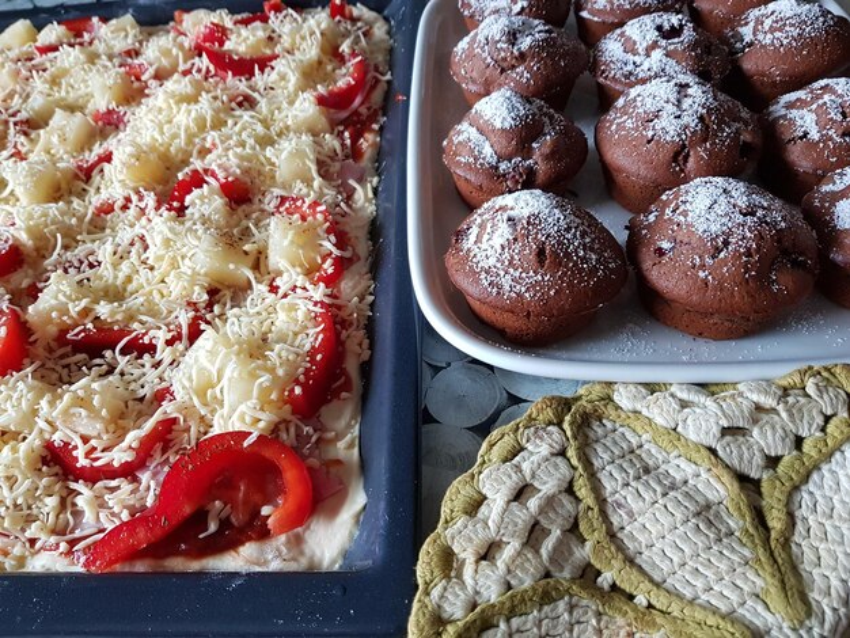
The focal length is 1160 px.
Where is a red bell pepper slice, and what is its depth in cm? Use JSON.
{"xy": [205, 489], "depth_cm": 40.7}
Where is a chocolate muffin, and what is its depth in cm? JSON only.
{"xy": [721, 258], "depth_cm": 41.2}
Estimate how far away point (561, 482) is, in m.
0.375
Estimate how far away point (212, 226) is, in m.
0.480
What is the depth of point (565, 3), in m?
0.553
